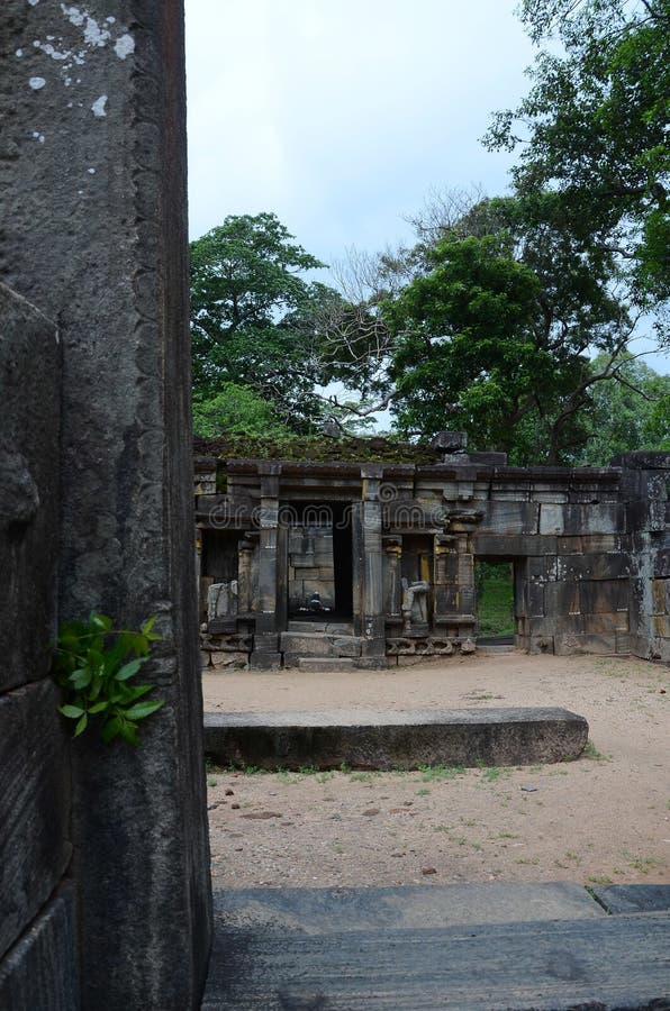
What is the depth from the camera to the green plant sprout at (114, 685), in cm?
154.3
